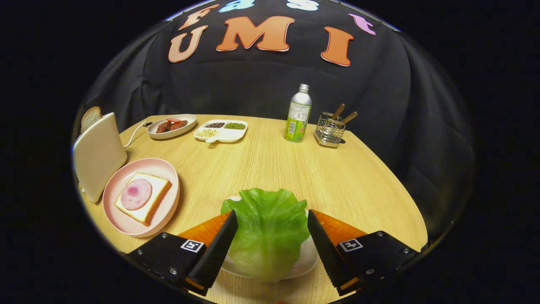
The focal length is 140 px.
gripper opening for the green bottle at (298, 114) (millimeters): 62
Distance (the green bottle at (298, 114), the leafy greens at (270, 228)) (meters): 0.340
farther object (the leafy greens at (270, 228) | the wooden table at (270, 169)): wooden table
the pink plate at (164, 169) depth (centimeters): 22.7
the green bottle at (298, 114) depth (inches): 14.8
